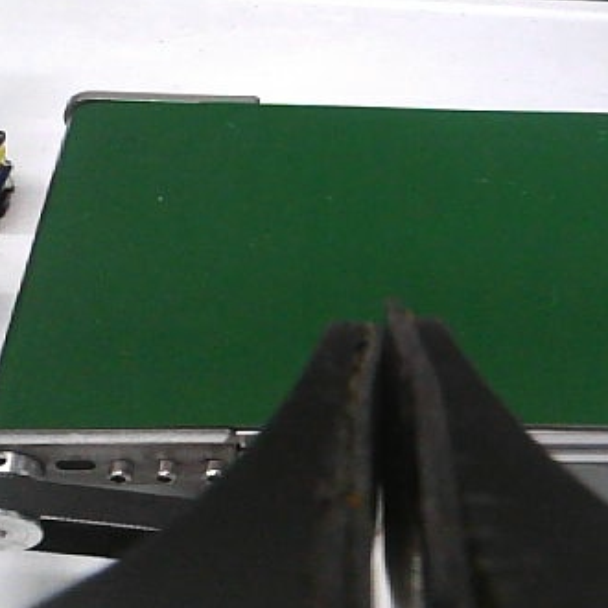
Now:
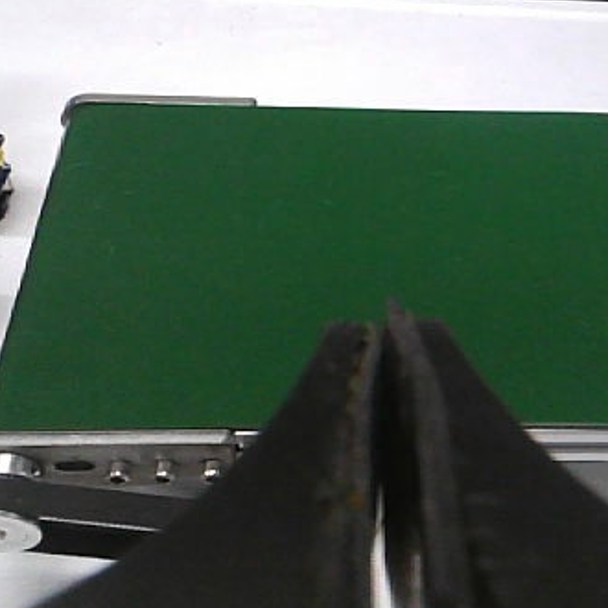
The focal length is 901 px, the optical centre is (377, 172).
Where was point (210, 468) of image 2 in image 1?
[212, 468]
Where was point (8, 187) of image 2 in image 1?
[9, 184]
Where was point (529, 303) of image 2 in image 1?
[532, 303]
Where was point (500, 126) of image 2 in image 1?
[503, 125]
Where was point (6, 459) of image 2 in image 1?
[7, 458]
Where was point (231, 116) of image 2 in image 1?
[233, 114]
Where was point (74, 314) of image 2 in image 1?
[75, 312]
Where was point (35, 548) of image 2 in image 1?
[37, 547]
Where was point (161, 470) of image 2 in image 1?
[162, 470]
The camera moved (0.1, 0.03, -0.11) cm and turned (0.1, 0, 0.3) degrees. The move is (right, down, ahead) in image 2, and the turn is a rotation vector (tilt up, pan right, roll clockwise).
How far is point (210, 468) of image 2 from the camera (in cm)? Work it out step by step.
In image 1: (212, 468)
Lens distortion: small
Without the rotation = (212, 468) rotated by (-0.1, 0, -0.3) degrees = (213, 471)
Shift in x = 213 - 210 = 3 px, too small to triangulate
Estimated depth ≈ 28.6 cm
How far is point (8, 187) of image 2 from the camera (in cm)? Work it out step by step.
In image 1: (9, 184)
Lens distortion: small
Without the rotation = (9, 184) rotated by (-0.1, 0, -0.3) degrees = (9, 187)
Shift in x = 9 - 8 = 1 px, too small to triangulate
Estimated depth ≈ 41.7 cm
